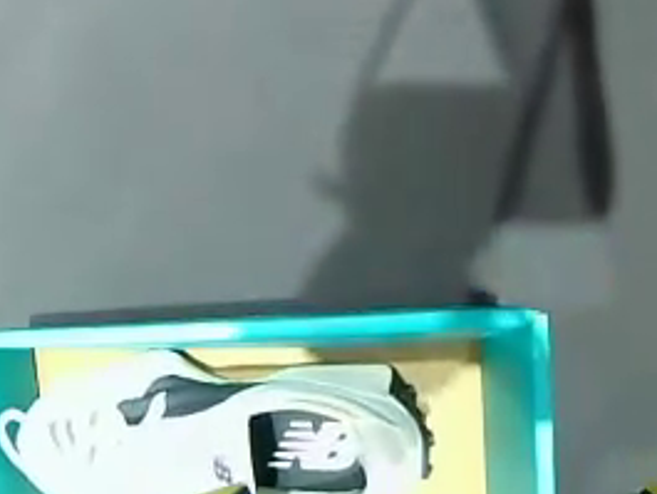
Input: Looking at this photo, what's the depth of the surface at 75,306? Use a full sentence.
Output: The distance from the camera to the surface at 75,306 is 38.9 centimetres.
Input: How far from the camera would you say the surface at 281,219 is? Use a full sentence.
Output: The surface at 281,219 has a depth from the camera of 37.4 centimetres.
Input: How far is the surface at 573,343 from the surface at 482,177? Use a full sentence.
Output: The 3D distance between the surface at 573,343 and the surface at 482,177 comes to 13.7 centimetres.
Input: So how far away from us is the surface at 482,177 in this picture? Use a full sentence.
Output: In camera coordinates, the surface at 482,177 has a depth of 36.1 centimetres.
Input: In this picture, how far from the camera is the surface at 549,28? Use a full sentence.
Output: The camera sees the surface at 549,28 at a depth of 36.8 centimetres.
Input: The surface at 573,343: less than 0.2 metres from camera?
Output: no
